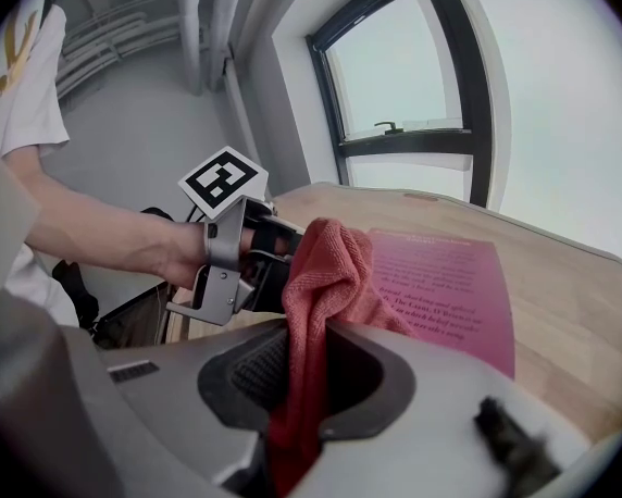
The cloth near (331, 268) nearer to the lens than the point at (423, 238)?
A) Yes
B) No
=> A) Yes
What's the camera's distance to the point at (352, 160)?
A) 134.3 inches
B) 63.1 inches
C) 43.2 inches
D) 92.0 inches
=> C) 43.2 inches
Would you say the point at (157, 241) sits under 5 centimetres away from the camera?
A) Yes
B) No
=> B) No
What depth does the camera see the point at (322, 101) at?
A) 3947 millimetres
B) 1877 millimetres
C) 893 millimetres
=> C) 893 millimetres
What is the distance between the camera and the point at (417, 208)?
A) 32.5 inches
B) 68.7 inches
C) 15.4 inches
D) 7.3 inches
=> C) 15.4 inches
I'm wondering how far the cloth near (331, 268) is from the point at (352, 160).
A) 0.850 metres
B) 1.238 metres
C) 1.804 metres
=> B) 1.238 metres
